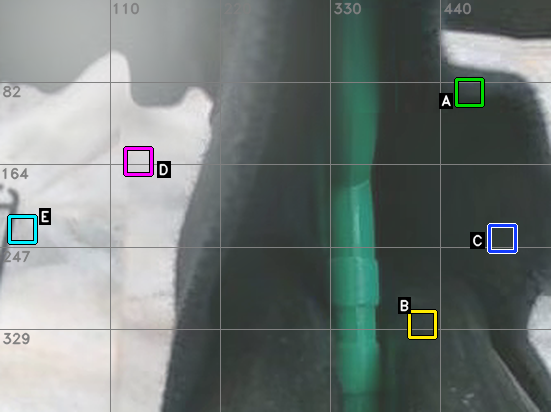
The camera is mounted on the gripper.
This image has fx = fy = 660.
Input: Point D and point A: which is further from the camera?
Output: Point D.
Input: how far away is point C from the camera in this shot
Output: 83mm.
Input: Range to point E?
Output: 940mm.
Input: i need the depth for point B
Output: 68mm.
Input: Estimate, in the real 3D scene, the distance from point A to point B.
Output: 28mm.
